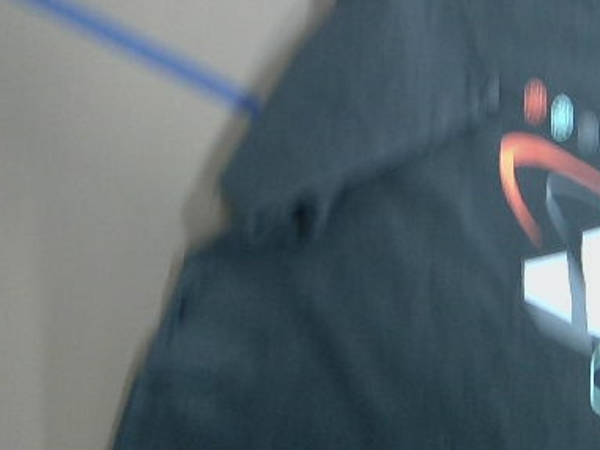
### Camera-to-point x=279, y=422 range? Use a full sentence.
Seen from the camera, point x=279, y=422 lies at a depth of 37.6 cm.

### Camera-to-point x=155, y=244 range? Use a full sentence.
Seen from the camera, point x=155, y=244 lies at a depth of 35.8 cm.

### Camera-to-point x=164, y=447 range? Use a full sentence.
Seen from the camera, point x=164, y=447 lies at a depth of 35.3 cm.

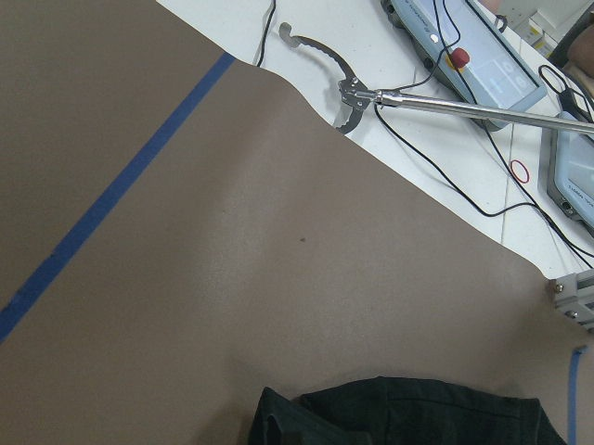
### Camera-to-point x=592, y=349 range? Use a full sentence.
Seen from the camera, point x=592, y=349 lies at a depth of 40.9 cm.

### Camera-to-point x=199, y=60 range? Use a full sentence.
Seen from the camera, point x=199, y=60 lies at a depth of 33.7 cm.

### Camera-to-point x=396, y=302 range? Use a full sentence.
Seen from the camera, point x=396, y=302 lies at a depth of 32.8 cm.

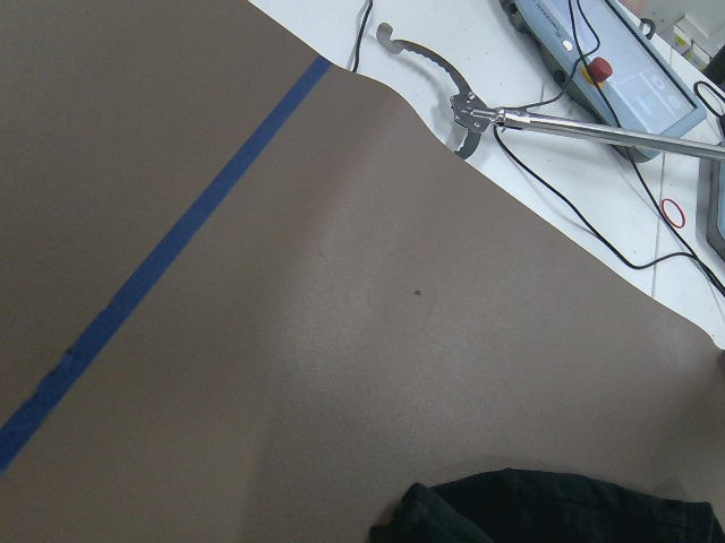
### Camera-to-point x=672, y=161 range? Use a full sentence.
Seen from the camera, point x=672, y=161 lies at a depth of 72.5 cm.

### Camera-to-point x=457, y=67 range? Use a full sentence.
Seen from the camera, point x=457, y=67 lies at a depth of 59.1 cm.

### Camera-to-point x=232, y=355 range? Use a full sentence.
Seen from the camera, point x=232, y=355 lies at a depth of 23.9 cm.

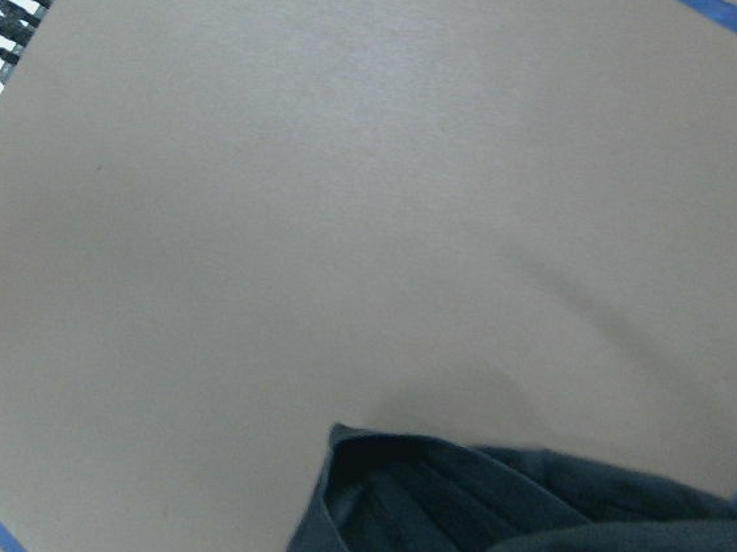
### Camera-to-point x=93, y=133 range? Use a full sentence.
Seen from the camera, point x=93, y=133 lies at a depth of 32.2 cm.

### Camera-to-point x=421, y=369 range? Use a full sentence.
Seen from the camera, point x=421, y=369 lies at a depth of 26.4 cm.

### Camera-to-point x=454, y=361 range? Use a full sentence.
Seen from the camera, point x=454, y=361 lies at a depth of 26.1 cm.

